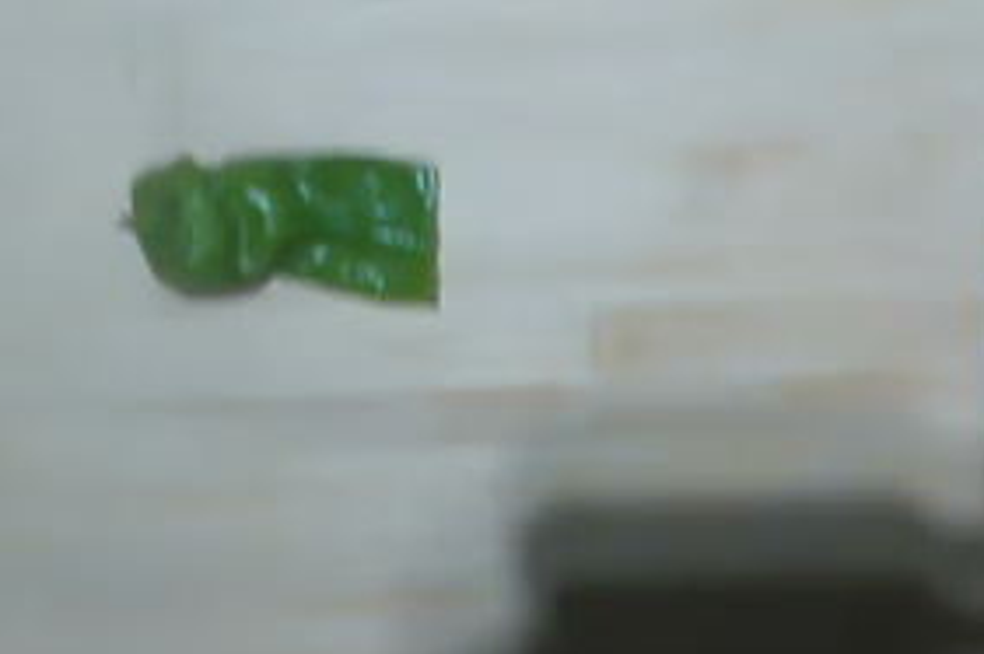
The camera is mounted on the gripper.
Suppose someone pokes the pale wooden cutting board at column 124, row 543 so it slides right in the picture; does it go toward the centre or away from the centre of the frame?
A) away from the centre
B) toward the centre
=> B
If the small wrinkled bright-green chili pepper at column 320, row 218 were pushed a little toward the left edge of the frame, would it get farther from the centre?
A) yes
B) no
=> A
